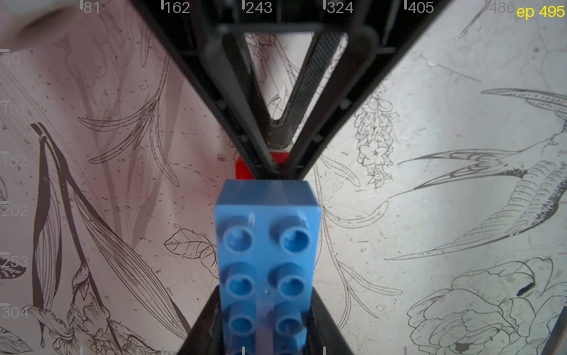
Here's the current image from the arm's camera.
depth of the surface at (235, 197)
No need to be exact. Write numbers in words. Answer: Six centimetres.
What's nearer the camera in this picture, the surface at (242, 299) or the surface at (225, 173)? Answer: The surface at (242, 299).
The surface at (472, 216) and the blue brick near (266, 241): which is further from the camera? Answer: The surface at (472, 216).
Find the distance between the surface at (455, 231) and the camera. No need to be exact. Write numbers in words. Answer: Eighteen centimetres.
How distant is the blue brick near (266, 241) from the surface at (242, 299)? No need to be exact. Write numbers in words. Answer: Two centimetres.
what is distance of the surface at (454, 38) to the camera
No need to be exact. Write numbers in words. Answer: Fourteen centimetres.
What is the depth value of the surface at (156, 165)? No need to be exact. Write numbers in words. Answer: Sixteen centimetres.
